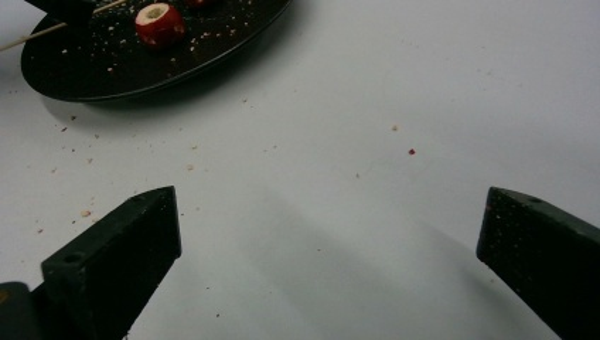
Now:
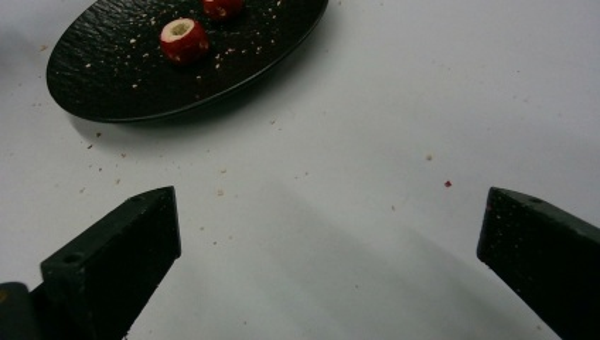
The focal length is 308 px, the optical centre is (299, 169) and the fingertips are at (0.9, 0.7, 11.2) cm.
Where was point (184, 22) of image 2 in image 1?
[159, 6]
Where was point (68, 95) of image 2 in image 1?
[42, 78]
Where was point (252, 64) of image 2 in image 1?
[225, 44]
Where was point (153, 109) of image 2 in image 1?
[126, 88]
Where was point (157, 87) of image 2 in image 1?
[132, 69]
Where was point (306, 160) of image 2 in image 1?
[276, 135]
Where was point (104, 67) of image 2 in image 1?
[80, 53]
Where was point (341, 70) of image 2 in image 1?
[313, 50]
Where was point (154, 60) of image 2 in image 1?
[132, 46]
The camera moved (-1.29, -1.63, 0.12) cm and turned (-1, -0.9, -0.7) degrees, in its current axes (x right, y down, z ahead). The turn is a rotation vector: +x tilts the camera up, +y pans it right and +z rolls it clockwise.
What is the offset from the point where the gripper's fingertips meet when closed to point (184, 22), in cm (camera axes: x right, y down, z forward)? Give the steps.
In image 1: (159, 6)
Lens distortion: small
With the camera's turn undone = (159, 6) rotated by (1, 0.9, 0.7) degrees = (166, -1)
Parallax in y = -1 − 22 = -23 px
Pixels from centre = -1 − 169 = -170 px
Depth = (focal length × move down − pixels from centre × move ahead) / parallax = (308 × (-1.63) − (-170) × 0.12) / (-23) = (-502.04 − (-20.4)) / (-23) = -481.64 / (-23) = 20.9 cm
Right of the camera = (x − centre x) × depth / focal length = (184 − 299) × 20.9 / 308 = -7.8 cm
Down from the camera = (y − centre y) × depth / focal length = (22 − 169) × 20.9 / 308 = -10.0 cm
Offset = (right, down, depth) − fingertips = (-7.8, -10.0, 20.9) − (0.9, 0.7, 11.2) = (-8.7, -10.7, 9.7) cm
Between the fingers? no
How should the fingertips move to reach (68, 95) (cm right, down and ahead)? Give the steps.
In image 1: (42, 78)
Lens distortion: small
With the camera's turn undone = (42, 78) rotated by (1, 0.9, 0.7) degrees = (50, 70)
Parallax in y = 70 − 95 = -25 px
Pixels from centre = 70 − 169 = -99 px
Depth = (focal length × move down − pixels from centre × move ahead) / parallax = (308 × (-1.63) − (-99) × 0.12) / (-25) = (-502.04 − (-11.88)) / (-25) = -490.16 / (-25) = 19.6 cm
Right of the camera = (x − centre x) × depth / focal length = (68 − 299) × 19.6 / 308 = -14.7 cm
Down from the camera = (y − centre y) × depth / focal length = (95 − 169) × 19.6 / 308 = -4.7 cm
Offset = (right, down, depth) − fingertips = (-14.7, -4.7, 19.6) − (0.9, 0.7, 11.2) = (-15.6, -5.4, 8.4) cm
Between the fingers? no
